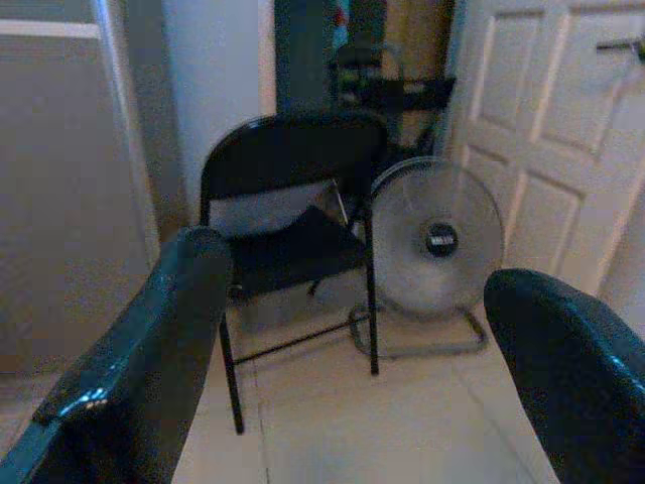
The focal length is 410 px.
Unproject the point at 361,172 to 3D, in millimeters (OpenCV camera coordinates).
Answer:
(74, -150, 898)

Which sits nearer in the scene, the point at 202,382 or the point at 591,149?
the point at 202,382

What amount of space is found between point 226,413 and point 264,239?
0.418 metres

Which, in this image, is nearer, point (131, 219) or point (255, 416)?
point (131, 219)

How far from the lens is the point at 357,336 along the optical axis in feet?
4.001

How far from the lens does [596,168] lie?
986mm

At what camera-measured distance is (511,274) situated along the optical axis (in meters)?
0.095

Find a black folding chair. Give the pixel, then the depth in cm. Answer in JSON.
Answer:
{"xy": [292, 254], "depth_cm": 92.1}

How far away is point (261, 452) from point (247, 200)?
1.773 feet

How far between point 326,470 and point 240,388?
11.70 inches

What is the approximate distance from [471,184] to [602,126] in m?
0.320

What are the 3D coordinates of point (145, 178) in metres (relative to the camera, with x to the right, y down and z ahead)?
(-0.342, -0.119, 0.775)

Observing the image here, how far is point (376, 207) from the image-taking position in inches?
41.93

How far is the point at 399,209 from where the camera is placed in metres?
1.073

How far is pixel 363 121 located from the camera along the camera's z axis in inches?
31.47

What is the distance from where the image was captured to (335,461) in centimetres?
87.5

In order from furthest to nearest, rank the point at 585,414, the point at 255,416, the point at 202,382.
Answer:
the point at 255,416 → the point at 202,382 → the point at 585,414

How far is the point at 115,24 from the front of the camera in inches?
26.47
